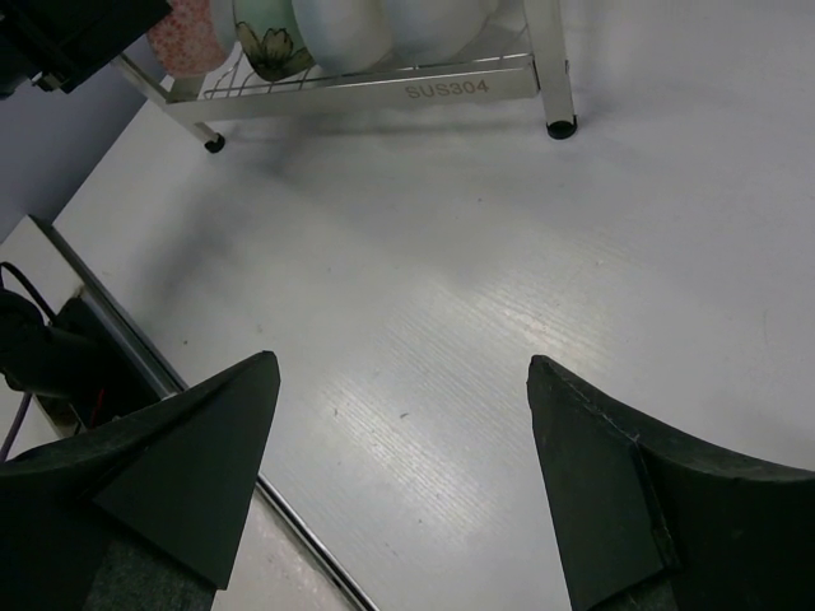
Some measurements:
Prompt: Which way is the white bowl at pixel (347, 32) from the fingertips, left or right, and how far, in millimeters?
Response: 52 millimeters to the left

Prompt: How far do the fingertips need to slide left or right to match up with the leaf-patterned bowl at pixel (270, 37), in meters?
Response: 0.119 meters to the left

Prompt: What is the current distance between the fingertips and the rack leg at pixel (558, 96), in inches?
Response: 11.5 inches

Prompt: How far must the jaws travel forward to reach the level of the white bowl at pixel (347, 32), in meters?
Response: 0.322 meters

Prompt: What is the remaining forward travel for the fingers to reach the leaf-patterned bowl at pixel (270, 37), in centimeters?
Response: 34.8 centimeters

